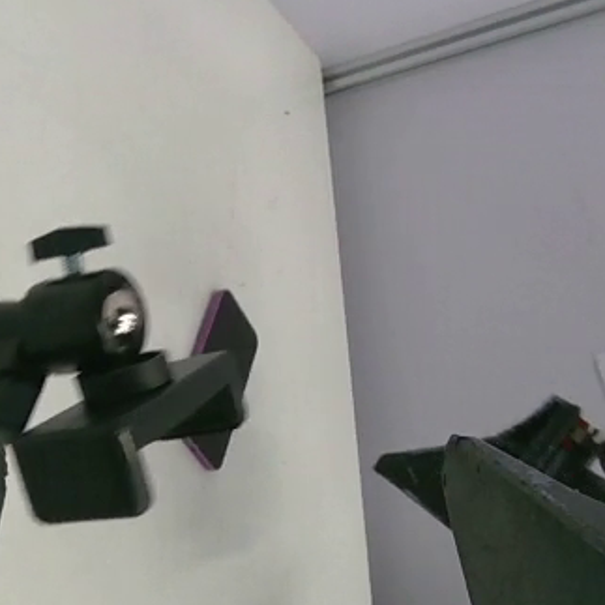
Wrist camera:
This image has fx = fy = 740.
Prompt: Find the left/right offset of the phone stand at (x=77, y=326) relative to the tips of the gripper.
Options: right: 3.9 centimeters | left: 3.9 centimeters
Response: left: 3.9 centimeters

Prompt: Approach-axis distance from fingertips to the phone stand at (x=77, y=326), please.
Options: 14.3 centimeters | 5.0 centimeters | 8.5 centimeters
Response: 5.0 centimeters

